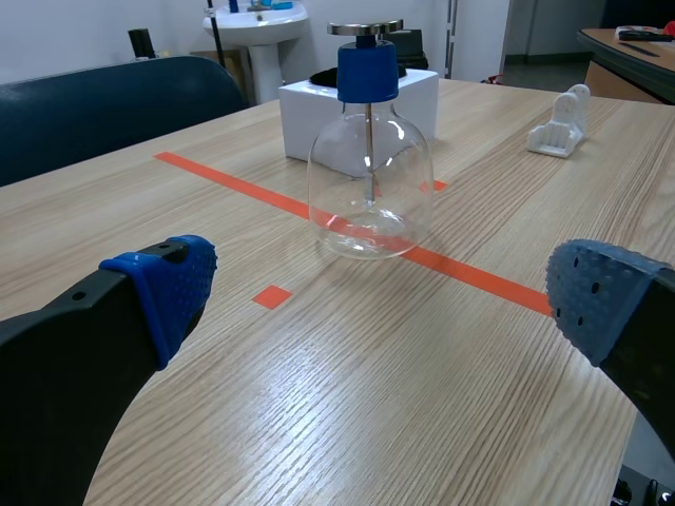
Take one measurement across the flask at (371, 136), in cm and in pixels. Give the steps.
Actual span ~ 15.2 cm
Edges: (371, 23), (371, 258)
Span in pixels = 258 - 23 = 235 px
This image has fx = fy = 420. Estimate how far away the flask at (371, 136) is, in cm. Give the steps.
Distance = focal length * actual span / span in pixels = 420 * 15.2 / 235 = 27.2 cm
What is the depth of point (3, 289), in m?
0.301
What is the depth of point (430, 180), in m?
0.298
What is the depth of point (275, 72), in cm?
231.8
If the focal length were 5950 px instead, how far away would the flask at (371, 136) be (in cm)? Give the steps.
Distance = focal length * actual span / span in pixels = 5950 * 15.2 / 235 = 384.9 cm
